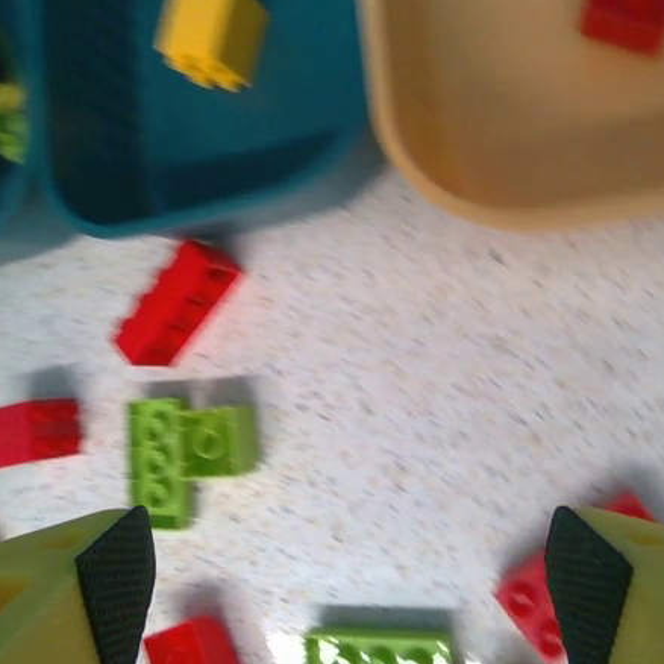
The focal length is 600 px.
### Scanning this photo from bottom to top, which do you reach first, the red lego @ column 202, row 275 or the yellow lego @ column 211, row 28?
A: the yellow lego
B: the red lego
B

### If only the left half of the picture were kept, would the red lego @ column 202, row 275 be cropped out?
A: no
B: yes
A

